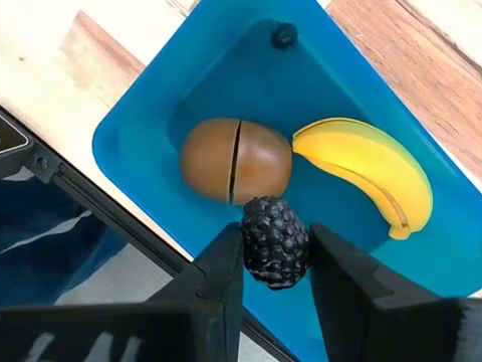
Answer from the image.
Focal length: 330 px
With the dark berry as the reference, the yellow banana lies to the right in the picture.
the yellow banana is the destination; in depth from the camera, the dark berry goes farther
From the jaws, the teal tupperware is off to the left as seen in the photo.
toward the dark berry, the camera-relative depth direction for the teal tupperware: closer
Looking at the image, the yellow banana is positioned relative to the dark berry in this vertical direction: up.
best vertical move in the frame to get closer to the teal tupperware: up
